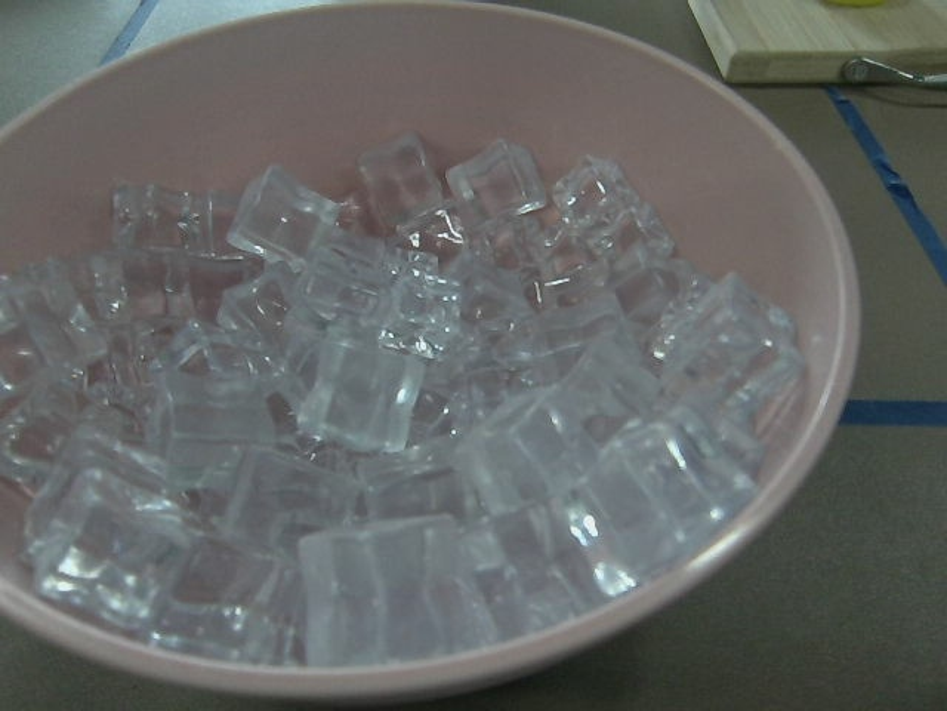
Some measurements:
If air were blown at the ice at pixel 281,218 from the outside inward toward the photo's middle, which way would the ice be pushed, left or right?
right

Suppose someone pokes the ice so it slides right in the picture; does it go away from the centre or toward the centre of the frame?
toward the centre

On which side should I place a label so it sits over the pink bowl at pixel 298,89, left or right?
left

For a grab at the centre of this view, which way should the robot correct to get the pink bowl at pixel 298,89, right or left?
left

